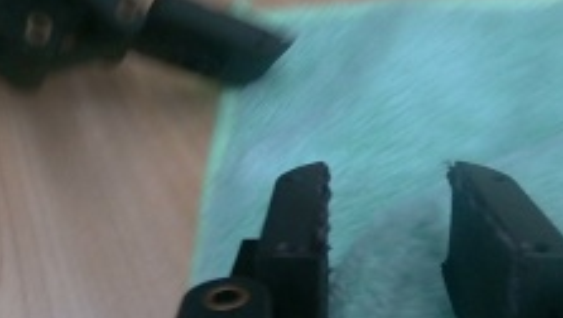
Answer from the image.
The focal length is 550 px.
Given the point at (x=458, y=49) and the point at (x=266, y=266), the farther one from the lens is the point at (x=458, y=49).
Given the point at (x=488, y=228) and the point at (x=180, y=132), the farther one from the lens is the point at (x=180, y=132).
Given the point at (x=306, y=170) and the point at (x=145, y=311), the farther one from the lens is the point at (x=145, y=311).
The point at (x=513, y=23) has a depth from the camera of seventeen centimetres.
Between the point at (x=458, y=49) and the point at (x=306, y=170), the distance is nine centimetres.
